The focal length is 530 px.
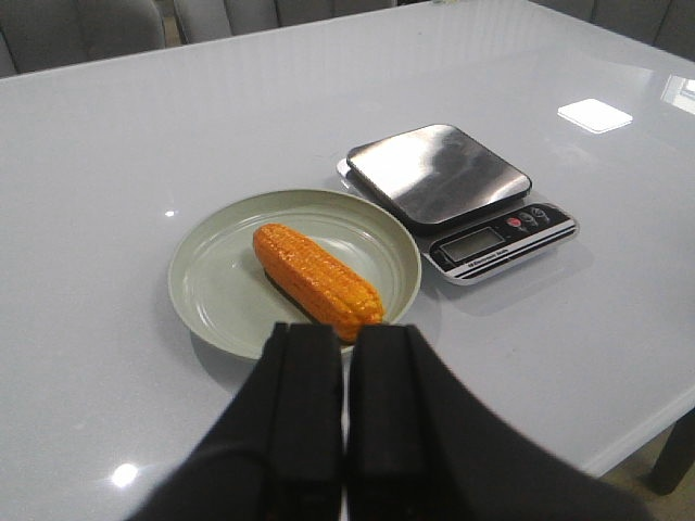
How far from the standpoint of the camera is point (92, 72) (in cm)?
78.5

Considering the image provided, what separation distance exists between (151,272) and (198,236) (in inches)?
2.01

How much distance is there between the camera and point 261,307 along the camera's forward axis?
16.18 inches

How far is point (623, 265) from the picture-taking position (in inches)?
18.40

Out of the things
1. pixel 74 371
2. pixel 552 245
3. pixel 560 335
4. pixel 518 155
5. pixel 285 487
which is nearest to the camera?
pixel 285 487

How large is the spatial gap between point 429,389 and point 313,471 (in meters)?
0.024

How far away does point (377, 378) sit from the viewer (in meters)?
0.096

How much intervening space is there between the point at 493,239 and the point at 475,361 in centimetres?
11.5

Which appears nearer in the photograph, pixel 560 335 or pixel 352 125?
pixel 560 335

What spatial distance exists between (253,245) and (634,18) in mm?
956

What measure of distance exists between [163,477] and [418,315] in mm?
210

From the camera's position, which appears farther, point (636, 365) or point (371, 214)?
point (371, 214)

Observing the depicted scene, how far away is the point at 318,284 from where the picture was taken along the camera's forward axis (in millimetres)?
380

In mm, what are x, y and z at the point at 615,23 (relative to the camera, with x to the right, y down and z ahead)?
(520, -415, 1046)

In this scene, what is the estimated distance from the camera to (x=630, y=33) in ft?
3.400

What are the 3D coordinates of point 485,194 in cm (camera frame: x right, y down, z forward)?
(12.4, -3.7, 47.9)

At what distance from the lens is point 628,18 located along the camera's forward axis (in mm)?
1028

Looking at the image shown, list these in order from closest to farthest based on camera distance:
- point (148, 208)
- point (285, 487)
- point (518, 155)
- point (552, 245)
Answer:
point (285, 487) < point (552, 245) < point (148, 208) < point (518, 155)

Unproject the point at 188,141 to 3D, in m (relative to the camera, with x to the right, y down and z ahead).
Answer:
(-0.188, -0.111, 0.629)

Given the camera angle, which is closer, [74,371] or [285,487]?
[285,487]

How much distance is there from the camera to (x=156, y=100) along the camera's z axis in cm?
71.2

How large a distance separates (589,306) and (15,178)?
22.66 inches

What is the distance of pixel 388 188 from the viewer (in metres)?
0.484
